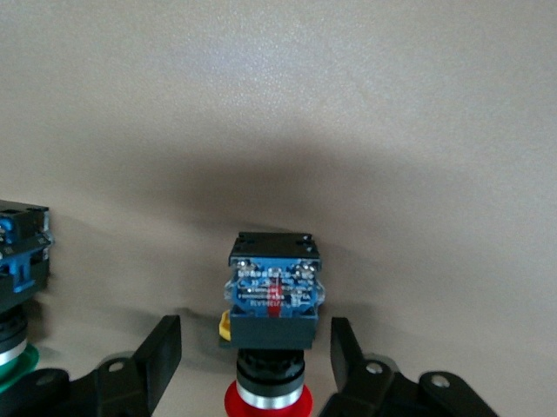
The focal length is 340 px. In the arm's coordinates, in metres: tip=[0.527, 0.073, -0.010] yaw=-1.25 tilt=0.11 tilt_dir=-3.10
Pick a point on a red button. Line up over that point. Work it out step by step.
Red button: pixel (271, 330)
Where the gripper would land: (258, 332)
Error right in the picture ≈ 0.008 m
Error up in the picture ≈ 0.022 m
Picture right, in the arm's axes = (cos(yaw), sin(yaw)) = (cos(-1.25), sin(-1.25)) = (0.315, -0.949)
Picture up, in the arm's axes = (-sin(yaw), cos(yaw)) = (0.949, 0.315)
Move = error right * picture right + error up * picture up = 0.008 * (0.315, -0.949) + 0.022 * (0.949, 0.315) = (0.023, -0.001) m
Goal = tip + move = (0.527, 0.073) + (0.023, -0.001) = (0.550, 0.072) m
Length of the move = sqrt(0.023^2 + (-0.001)^2) = 0.023 m
Lined up before the move (within 0.02 m)? 0.023 >= 0.02, so no
